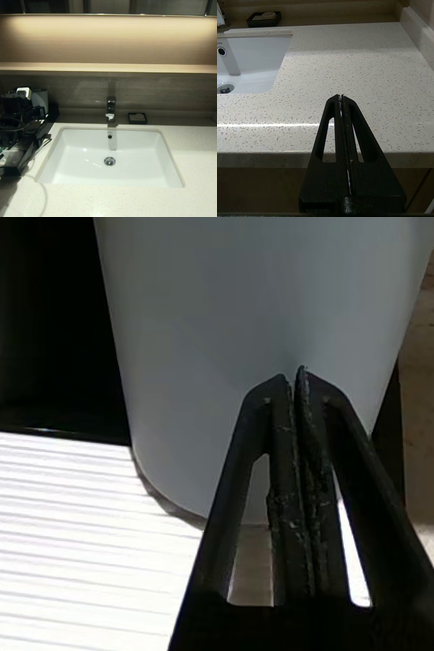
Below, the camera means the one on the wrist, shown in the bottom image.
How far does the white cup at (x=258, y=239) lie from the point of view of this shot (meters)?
0.111 meters
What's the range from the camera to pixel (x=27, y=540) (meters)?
0.165 meters
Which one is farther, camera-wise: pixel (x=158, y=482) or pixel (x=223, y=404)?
Pixel (x=158, y=482)
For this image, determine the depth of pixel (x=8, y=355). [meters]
0.180 meters
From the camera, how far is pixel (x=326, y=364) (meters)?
0.133 meters
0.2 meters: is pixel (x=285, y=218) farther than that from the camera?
No
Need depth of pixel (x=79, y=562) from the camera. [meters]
0.161 meters
